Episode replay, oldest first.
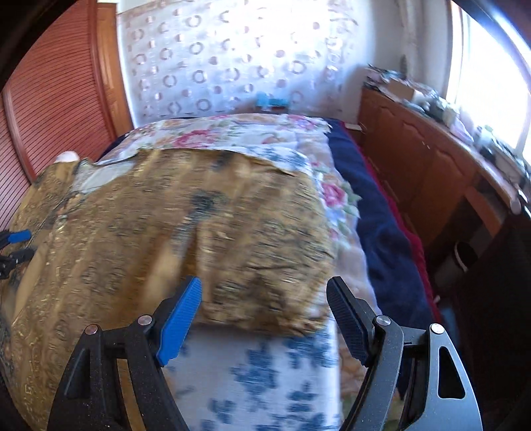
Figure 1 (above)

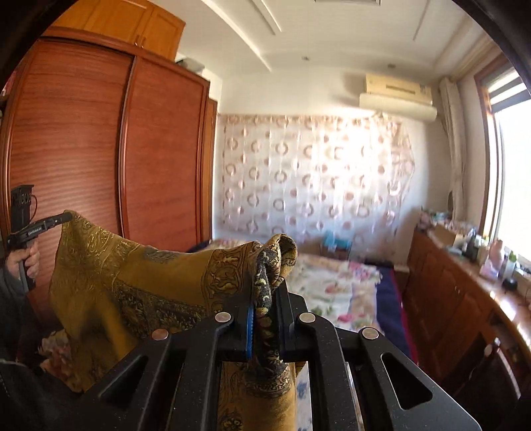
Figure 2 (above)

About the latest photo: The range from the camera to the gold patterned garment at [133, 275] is 145 mm.
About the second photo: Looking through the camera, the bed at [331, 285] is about 1347 mm away.
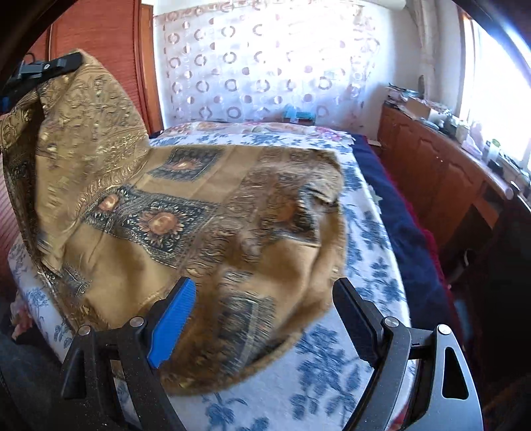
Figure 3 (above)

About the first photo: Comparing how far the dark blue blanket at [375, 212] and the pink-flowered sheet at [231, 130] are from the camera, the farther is the pink-flowered sheet.
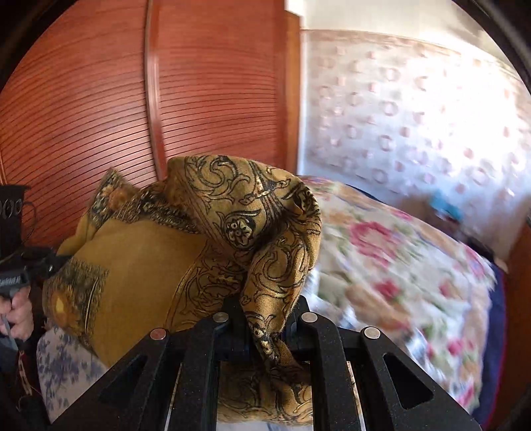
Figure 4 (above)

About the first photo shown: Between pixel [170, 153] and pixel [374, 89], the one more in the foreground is pixel [170, 153].
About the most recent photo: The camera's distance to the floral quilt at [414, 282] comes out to 566 mm.
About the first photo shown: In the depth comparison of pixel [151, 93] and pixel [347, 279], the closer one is pixel [347, 279].
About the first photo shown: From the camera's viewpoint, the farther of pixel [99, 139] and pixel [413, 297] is pixel [99, 139].
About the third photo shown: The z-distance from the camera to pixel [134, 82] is 887 mm.
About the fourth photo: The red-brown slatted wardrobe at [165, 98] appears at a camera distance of 570 mm.
